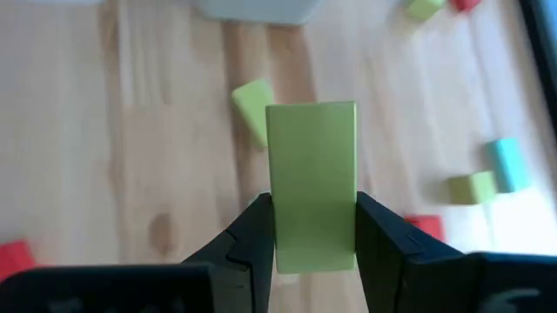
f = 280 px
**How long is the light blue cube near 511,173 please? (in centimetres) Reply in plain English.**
End to end, the light blue cube near 511,173 spans about 6.2 cm.

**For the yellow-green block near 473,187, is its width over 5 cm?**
No

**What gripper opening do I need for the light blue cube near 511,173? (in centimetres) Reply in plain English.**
The light blue cube near 511,173 measures 3.5 cm across.

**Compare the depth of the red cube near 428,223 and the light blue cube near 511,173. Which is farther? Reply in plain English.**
When the red cube near 428,223 and the light blue cube near 511,173 are compared by camera distance, the farther is the light blue cube.

